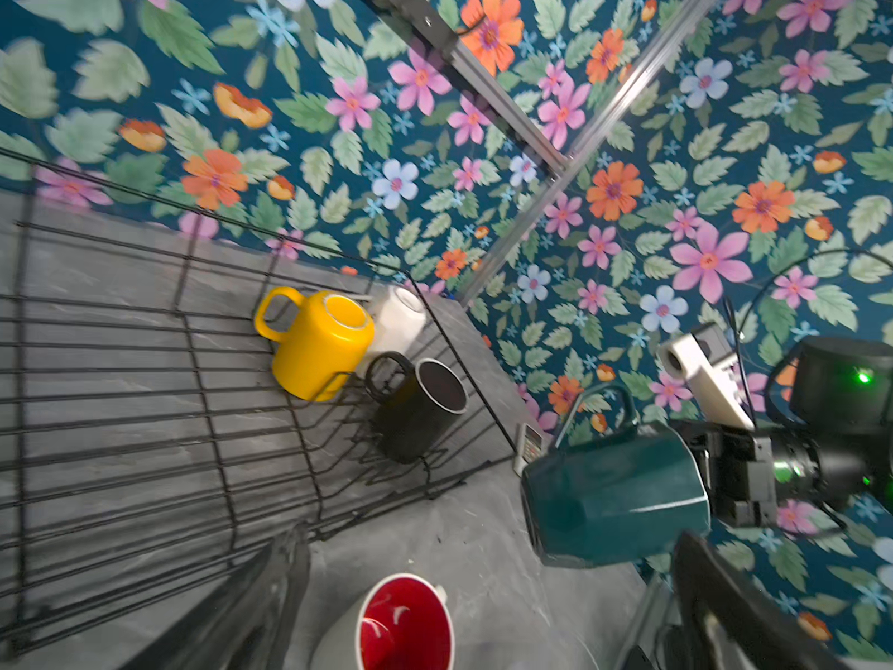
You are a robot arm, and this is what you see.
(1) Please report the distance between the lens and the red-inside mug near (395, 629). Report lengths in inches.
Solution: 13.2
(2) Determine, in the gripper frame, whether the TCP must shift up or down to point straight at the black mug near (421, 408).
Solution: down
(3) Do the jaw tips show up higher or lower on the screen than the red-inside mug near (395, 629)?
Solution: higher
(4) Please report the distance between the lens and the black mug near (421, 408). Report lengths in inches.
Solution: 16.5
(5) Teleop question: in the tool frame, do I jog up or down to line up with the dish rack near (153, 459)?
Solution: down
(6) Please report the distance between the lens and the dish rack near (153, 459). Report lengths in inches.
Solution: 12.4
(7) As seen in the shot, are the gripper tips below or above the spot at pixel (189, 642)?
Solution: above
